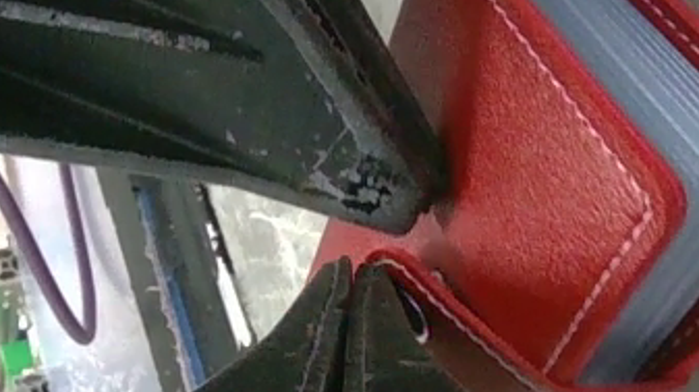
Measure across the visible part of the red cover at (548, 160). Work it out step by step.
Actual size ~ 5.8 cm
Edge pixels: (424, 304), (684, 3)
Size in pixels = sqrt((684 - 424)**2 + (304 - 3)**2) = 398 px
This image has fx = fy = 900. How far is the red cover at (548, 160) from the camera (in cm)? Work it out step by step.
Distance from the camera = focal length * actual size / size in pixels = 900 * 5.8 / 398 = 13.1 cm
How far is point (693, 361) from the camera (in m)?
0.127
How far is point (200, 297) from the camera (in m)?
0.355
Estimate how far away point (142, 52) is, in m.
0.131
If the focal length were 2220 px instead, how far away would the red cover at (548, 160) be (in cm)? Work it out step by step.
Distance from the camera = focal length * actual size / size in pixels = 2220 * 5.8 / 398 = 32.4 cm
